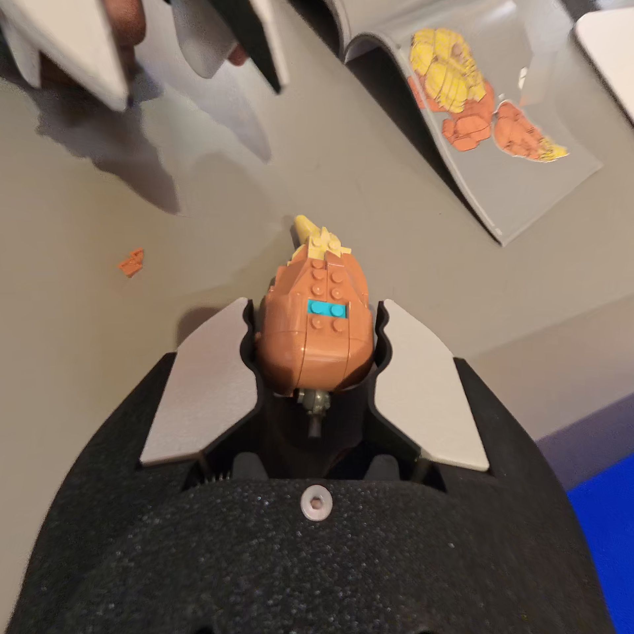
Query: Hey, which is nearer the camera, the surface at (533, 197) or the surface at (584, 418)?
(a) the surface at (584, 418)
(b) the surface at (533, 197)
Result: (a)
Query: hey which is further back, the surface at (338, 90) or the surface at (625, 475)
(a) the surface at (625, 475)
(b) the surface at (338, 90)
Result: (b)
Query: In the actual world, the surface at (584, 418) is how far from the surface at (338, 90)?
(a) 27.2 cm
(b) 18.1 cm
Result: (a)
Query: Let me know the depth of the surface at (457, 449).
(a) 6.4 cm
(b) 10.8 cm
Result: (a)
Query: Does the surface at (597, 306) lie beyond 30 cm of the camera?
(a) No
(b) Yes
Result: (a)
Query: What's the depth to the surface at (241, 137)?
(a) 9.8 cm
(b) 17.2 cm
Result: (b)
